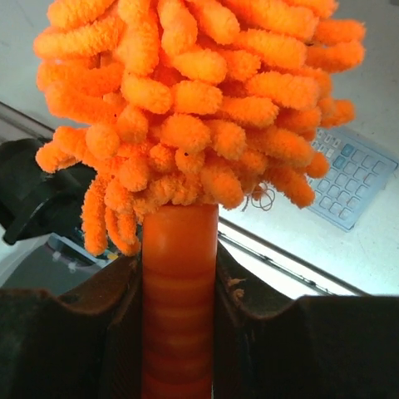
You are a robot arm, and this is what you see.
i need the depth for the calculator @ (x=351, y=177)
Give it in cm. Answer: The calculator @ (x=351, y=177) sits about 32.1cm away.
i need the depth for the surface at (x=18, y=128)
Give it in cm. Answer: The surface at (x=18, y=128) sits about 43.7cm away.
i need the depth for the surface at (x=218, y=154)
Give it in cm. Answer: The surface at (x=218, y=154) sits about 9.1cm away.
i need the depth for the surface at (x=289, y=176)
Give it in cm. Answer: The surface at (x=289, y=176) sits about 10.5cm away.
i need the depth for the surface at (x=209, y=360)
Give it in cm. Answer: The surface at (x=209, y=360) sits about 11.1cm away.
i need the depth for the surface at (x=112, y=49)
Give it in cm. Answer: The surface at (x=112, y=49) sits about 9.2cm away.
